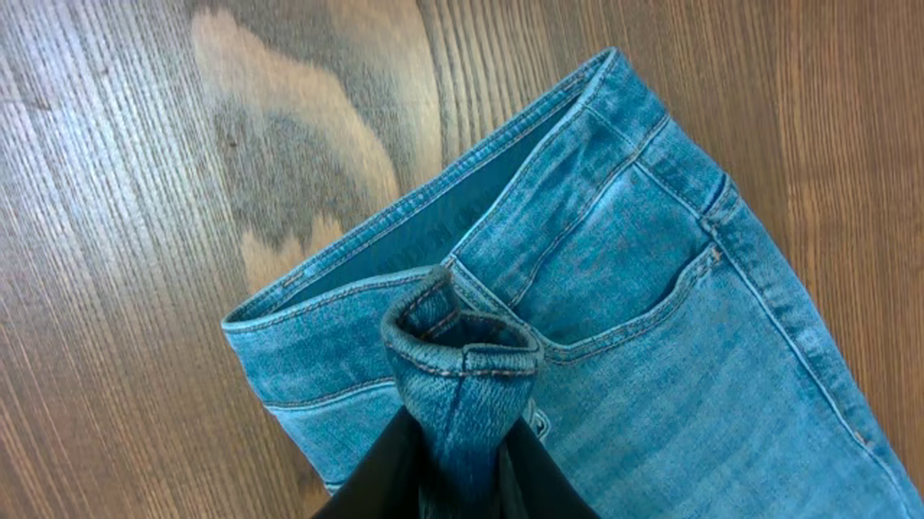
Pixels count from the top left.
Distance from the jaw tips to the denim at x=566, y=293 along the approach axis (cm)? 12.5
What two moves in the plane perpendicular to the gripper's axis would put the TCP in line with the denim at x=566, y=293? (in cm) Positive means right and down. 5.0, 4.1
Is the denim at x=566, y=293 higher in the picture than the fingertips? yes
